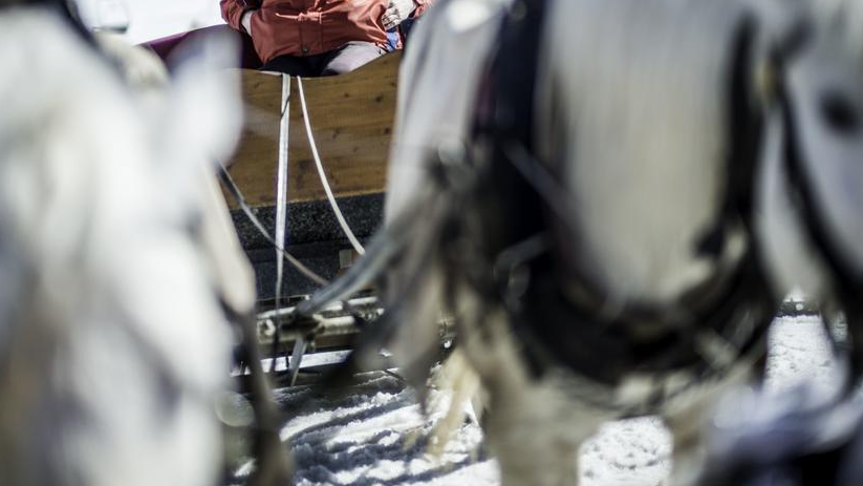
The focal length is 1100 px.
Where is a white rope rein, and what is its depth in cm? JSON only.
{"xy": [282, 186], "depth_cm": 323.9}
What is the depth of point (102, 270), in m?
1.700
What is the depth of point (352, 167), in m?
3.523
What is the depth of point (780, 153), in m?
1.968
